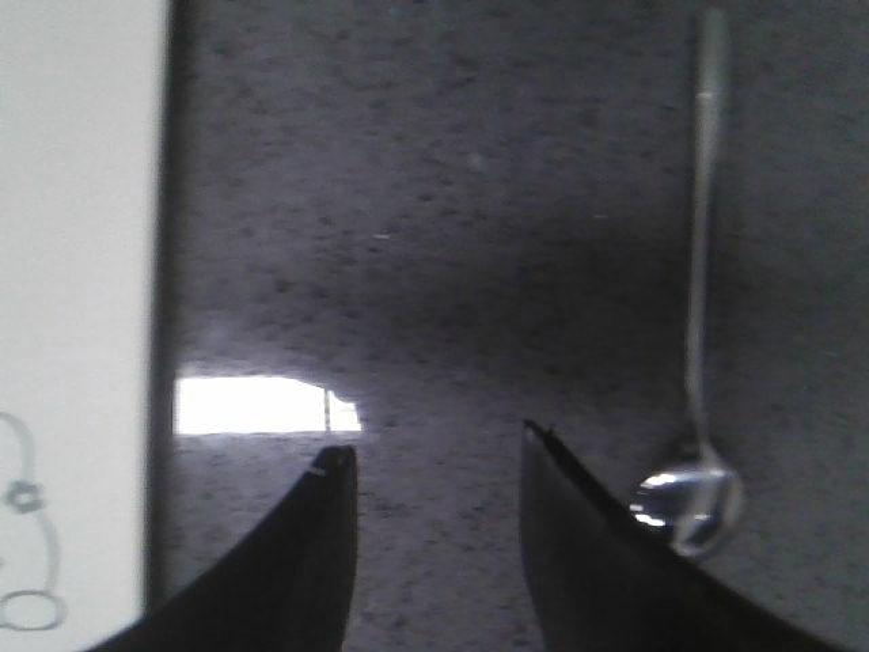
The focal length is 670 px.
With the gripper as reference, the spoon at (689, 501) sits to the right.
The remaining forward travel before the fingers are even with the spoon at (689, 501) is 9.3 cm.
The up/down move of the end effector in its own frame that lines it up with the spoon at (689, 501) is 6.9 cm down.
